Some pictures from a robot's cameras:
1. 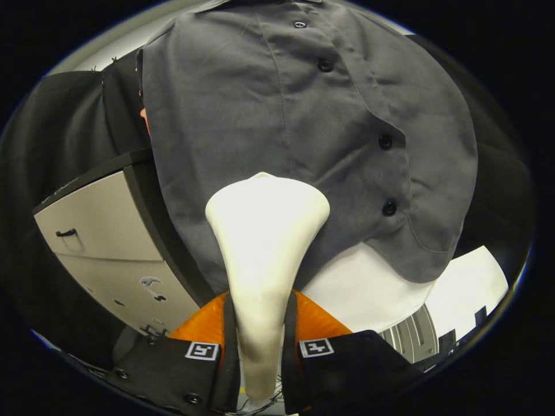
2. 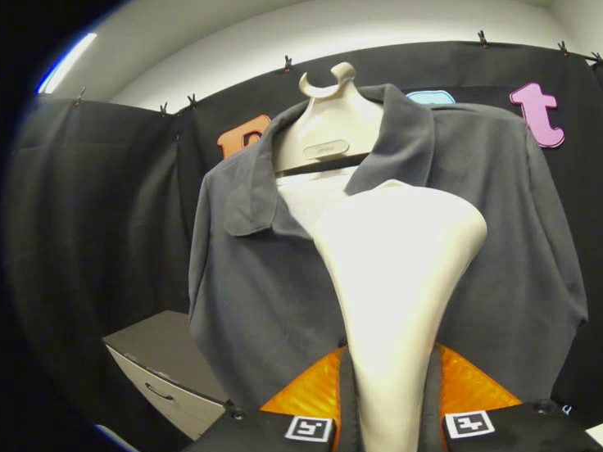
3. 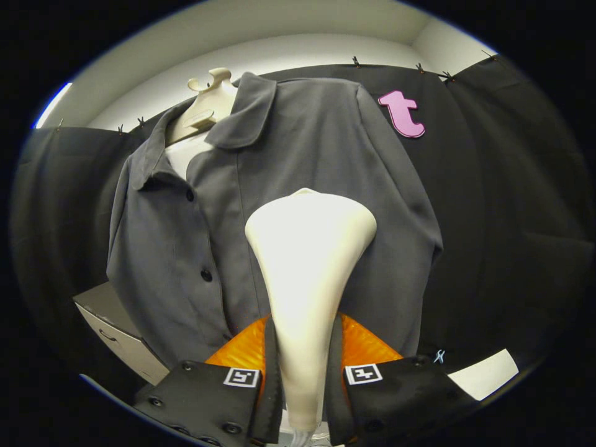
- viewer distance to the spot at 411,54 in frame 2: 79.2 centimetres
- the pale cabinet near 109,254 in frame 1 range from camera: 22.1 centimetres
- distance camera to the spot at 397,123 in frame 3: 73.6 centimetres
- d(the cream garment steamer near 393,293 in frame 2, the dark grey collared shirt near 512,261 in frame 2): 16.0 centimetres
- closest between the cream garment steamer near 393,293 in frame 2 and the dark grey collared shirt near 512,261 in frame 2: the cream garment steamer
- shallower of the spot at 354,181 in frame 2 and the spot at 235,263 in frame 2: the spot at 354,181 in frame 2
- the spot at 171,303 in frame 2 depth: 123.0 centimetres
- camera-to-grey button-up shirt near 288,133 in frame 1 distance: 15.9 centimetres
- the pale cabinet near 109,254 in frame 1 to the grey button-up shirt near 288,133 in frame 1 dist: 34.9 centimetres
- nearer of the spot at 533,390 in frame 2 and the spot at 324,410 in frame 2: the spot at 324,410 in frame 2
